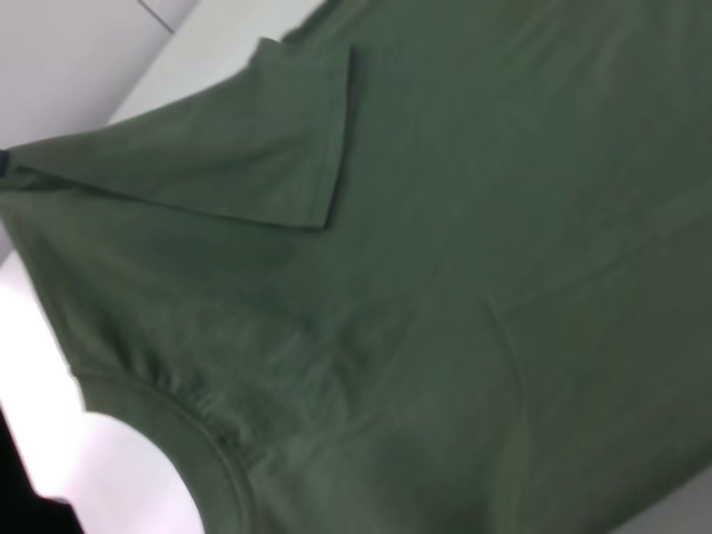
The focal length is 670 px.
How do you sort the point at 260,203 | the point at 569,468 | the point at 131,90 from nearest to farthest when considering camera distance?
the point at 569,468 → the point at 260,203 → the point at 131,90

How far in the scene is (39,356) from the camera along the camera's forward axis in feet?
2.16

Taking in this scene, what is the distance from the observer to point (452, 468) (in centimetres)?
31.9

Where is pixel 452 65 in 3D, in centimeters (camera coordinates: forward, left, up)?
(48.2, -6.4, 14.5)

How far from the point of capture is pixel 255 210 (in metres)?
0.54

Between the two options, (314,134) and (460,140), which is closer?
(460,140)

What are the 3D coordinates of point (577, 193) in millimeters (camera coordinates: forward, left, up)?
(355, -113, 40)

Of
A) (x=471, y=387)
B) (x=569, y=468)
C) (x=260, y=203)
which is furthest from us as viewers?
(x=260, y=203)

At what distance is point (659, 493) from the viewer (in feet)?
0.86

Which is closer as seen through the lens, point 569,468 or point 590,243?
point 569,468

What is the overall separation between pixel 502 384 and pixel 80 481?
1.158 ft

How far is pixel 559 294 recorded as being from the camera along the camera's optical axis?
332 millimetres

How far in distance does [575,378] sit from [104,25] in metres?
0.77

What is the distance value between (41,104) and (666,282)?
78.5cm

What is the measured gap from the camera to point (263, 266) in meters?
0.49

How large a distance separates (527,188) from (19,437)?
1.621ft

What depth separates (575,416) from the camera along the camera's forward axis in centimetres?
29.6

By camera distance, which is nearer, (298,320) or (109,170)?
(298,320)

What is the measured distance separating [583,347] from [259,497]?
0.648 ft

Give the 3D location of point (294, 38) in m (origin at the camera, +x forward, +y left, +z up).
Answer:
(0.647, 0.065, 0.221)

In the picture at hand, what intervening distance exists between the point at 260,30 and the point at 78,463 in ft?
1.54

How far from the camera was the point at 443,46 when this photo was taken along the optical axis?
0.50 m

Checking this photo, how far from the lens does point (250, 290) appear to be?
18.78 inches
